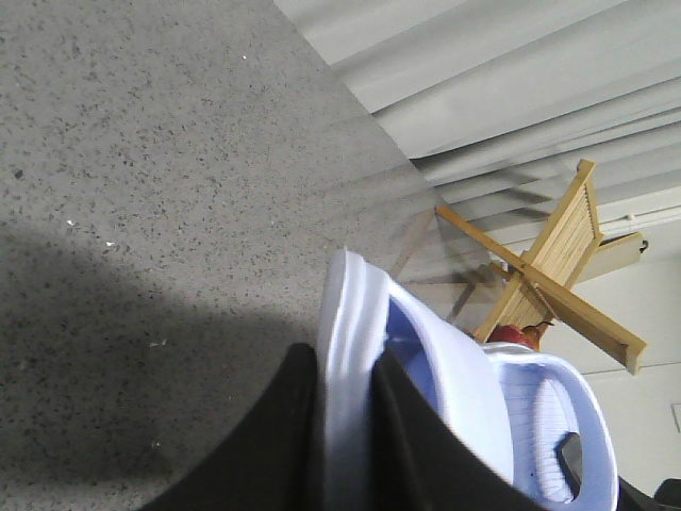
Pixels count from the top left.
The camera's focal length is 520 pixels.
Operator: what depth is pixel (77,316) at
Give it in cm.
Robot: 25.9 cm
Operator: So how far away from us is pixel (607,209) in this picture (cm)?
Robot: 121.4 cm
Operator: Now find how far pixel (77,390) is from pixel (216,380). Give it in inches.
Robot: 4.0 in
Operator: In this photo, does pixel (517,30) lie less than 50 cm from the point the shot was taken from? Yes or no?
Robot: No
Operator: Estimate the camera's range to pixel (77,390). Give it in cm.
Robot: 25.1 cm
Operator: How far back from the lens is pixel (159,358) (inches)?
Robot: 11.8 in
